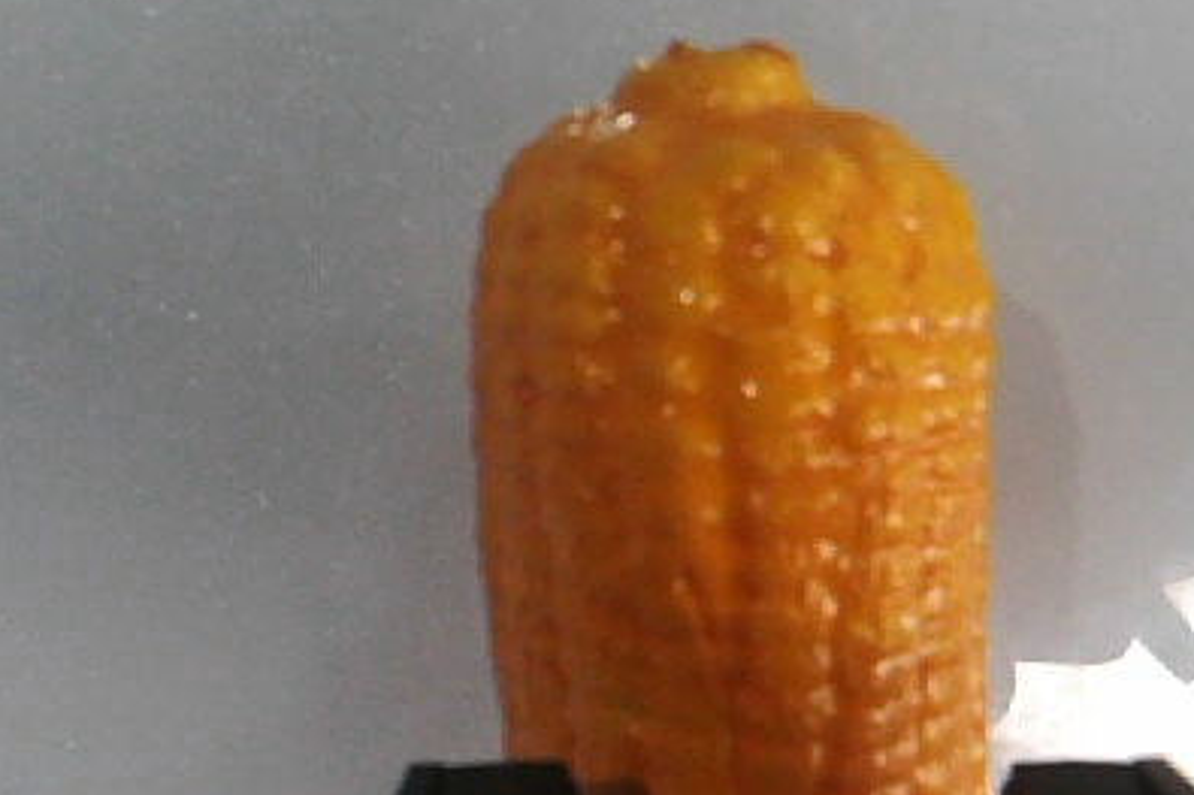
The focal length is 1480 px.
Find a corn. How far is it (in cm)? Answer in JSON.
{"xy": [736, 297], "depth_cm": 11.7}
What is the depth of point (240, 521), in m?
0.175
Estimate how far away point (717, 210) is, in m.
0.119
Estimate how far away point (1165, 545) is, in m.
0.168
